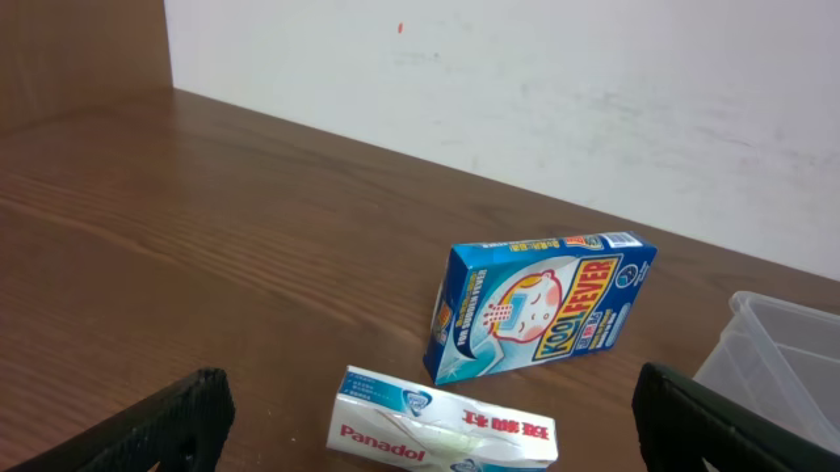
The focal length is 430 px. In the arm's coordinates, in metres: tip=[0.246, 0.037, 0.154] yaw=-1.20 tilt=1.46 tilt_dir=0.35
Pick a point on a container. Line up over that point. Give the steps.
Container: pixel (771, 366)
Going straight down, the gripper lands: below the image
Offset right in the image ≈ 0.218 m
Offset up in the image ≈ 0.102 m
Image right, in the arm's axes = (cos(yaw), sin(yaw)) = (cos(-1.20), sin(-1.20)) = (0.362, -0.932)
Image up, in the arm's axes = (-sin(yaw), cos(yaw)) = (0.932, 0.362)
Move = offset right × image right + offset up × image up = 0.218 × (0.362, -0.932) + 0.102 × (0.932, 0.362) = (0.174, -0.166) m
Target = tip + move = (0.246, 0.037) + (0.174, -0.166) = (0.420, -0.129) m
Distance to move = √(0.174² + (-0.166)²) = 0.240 m
Lined up before moving (within 0.02 m)? 0.240 ≥ 0.02, so no
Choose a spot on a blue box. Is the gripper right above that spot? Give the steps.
Blue box: pixel (538, 295)
Going straight down, the gripper lands: below the image
Offset right in the image ≈ 0.102 m
Offset up in the image ≈ 0.164 m
Image right, in the arm's axes = (cos(yaw), sin(yaw)) = (cos(-1.20), sin(-1.20)) = (0.362, -0.932)
Image up, in the arm's axes = (-sin(yaw), cos(yaw)) = (0.932, 0.362)
Move = offset right × image right + offset up × image up = 0.102 × (0.362, -0.932) + 0.164 × (0.932, 0.362) = (0.190, -0.036) m
Target = tip + move = (0.246, 0.037) + (0.190, -0.036) = (0.436, 0.001) m
Distance to move = √(0.190² + (-0.036)²) = 0.193 m
Lined up (within 0.02 m)? 0.193 ≥ 0.02, so no
